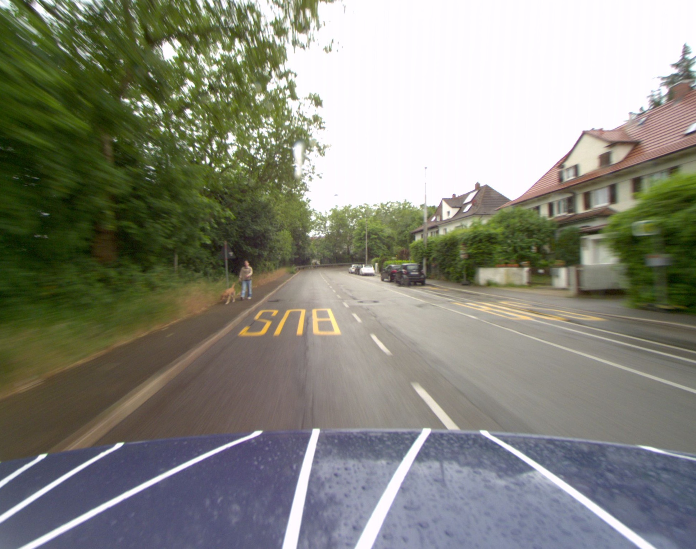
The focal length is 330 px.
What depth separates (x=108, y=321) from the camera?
714 cm

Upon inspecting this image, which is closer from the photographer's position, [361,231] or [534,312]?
[534,312]

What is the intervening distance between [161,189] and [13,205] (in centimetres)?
564

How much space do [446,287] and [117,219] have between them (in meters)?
17.9

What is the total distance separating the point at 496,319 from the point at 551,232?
18816mm

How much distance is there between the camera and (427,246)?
2951cm

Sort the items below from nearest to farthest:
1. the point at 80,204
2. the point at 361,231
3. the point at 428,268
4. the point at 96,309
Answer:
the point at 80,204 → the point at 96,309 → the point at 428,268 → the point at 361,231

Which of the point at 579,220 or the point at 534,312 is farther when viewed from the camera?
the point at 579,220

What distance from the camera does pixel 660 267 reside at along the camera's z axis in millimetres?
9668

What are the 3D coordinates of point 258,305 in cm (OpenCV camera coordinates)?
(-344, 116, 1200)

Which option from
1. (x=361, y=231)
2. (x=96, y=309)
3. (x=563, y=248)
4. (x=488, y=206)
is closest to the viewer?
(x=96, y=309)

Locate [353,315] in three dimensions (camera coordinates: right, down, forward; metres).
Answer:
(0.09, 1.31, 10.55)

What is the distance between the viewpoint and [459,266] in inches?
903

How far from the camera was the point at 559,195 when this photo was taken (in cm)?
2837

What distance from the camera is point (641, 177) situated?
21.7m

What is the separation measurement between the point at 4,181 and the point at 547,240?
110ft

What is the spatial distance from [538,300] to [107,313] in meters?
15.0

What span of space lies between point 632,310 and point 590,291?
308 centimetres

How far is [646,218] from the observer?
10133mm

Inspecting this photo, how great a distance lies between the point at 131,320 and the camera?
647 cm

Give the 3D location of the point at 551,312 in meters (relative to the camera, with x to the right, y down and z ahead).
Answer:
(6.42, 1.21, 11.22)

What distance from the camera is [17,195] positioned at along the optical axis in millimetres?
5227
